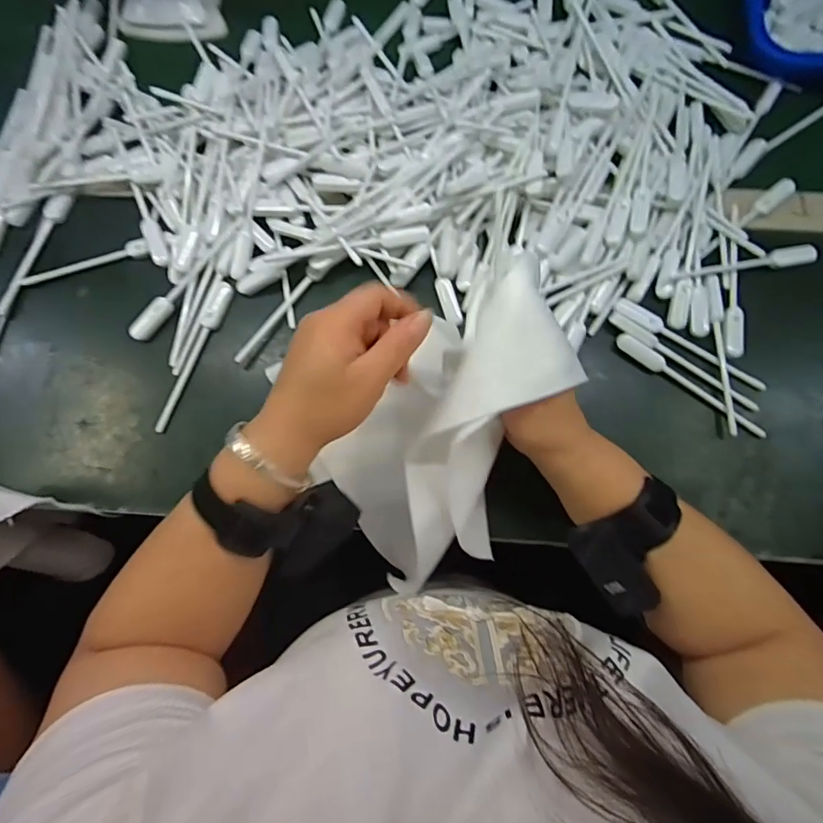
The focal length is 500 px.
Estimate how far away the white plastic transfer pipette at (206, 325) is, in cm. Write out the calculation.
Opposite edges: (226, 282), (157, 432)
Physical span ≈ 14.5 cm
Apparent span = √((226 - 157)² + (432 - 282)²) = 165 px
Depth = focal length · physical span / apparent span = 500 · 14.5 / 165 = 43.9 cm
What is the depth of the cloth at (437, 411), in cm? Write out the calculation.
Opposite edges: (530, 257), (401, 593)
Physical span ≈ 26.5 cm
Apparent span = √((530 - 401)² + (593 - 257)²) = 360 px
Depth = focal length · physical span / apparent span = 500 · 26.5 / 360 = 36.8 cm
